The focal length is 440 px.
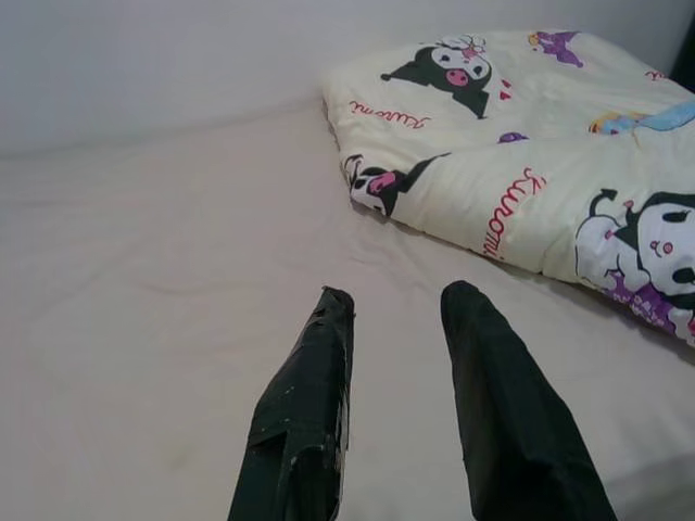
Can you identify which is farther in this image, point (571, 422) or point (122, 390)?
point (122, 390)

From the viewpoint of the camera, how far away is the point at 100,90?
33.61 inches

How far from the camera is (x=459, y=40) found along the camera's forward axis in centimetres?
87.0

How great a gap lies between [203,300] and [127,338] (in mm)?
100

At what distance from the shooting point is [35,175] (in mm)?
845

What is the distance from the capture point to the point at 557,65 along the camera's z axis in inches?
33.27

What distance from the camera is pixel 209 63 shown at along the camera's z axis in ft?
2.815

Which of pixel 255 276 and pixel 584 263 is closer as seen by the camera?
pixel 584 263

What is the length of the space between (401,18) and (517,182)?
20.78 inches

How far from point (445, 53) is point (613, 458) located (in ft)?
2.402

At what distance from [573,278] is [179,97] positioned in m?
0.792

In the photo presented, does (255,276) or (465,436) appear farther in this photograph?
(255,276)

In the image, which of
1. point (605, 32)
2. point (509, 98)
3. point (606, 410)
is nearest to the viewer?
point (606, 410)

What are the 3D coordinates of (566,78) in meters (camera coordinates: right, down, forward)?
(0.404, -0.340, 0.821)

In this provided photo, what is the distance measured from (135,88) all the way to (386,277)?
0.653 meters

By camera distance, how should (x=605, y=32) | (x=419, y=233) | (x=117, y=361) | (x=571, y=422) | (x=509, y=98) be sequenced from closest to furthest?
(x=571, y=422), (x=117, y=361), (x=419, y=233), (x=509, y=98), (x=605, y=32)

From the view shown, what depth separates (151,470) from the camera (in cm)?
42.7

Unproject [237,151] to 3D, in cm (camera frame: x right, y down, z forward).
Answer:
(-21.1, -20.5, 83.1)

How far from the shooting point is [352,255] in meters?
0.614

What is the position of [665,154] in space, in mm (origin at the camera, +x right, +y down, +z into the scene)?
(386, -130, 537)

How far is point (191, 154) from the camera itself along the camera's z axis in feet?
2.756

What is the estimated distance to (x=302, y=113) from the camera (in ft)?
2.980

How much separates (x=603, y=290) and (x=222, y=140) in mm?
703
